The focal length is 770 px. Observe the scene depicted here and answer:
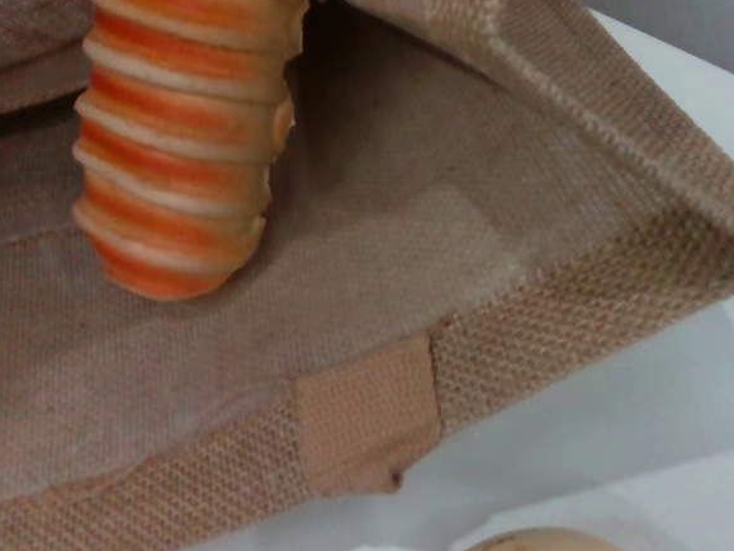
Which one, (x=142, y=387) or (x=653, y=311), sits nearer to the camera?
(x=653, y=311)

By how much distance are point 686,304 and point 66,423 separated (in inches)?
7.07

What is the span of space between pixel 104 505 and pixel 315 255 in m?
0.094

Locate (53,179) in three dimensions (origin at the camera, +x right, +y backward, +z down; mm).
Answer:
(-119, -294, -36)

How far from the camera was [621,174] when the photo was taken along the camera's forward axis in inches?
7.68

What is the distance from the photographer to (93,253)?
27.2cm

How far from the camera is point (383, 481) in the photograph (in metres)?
0.187

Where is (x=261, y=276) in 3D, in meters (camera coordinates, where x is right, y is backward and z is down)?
(-0.034, -0.248, 0.000)

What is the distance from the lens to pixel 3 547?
217mm

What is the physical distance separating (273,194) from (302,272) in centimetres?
4.1

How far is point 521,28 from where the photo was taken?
255mm

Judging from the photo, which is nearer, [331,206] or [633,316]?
[633,316]

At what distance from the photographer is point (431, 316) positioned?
0.669 ft

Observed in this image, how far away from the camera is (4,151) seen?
0.305 m

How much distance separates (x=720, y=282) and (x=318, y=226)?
0.127 metres

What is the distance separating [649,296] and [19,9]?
0.707 ft

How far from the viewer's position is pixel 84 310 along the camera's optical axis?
25.9 cm

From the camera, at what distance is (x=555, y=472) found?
0.221m

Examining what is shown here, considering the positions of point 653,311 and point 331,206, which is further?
point 331,206

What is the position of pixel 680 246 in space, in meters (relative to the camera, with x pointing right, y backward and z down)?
(0.070, -0.173, -0.006)

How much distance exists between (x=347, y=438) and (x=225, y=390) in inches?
1.85
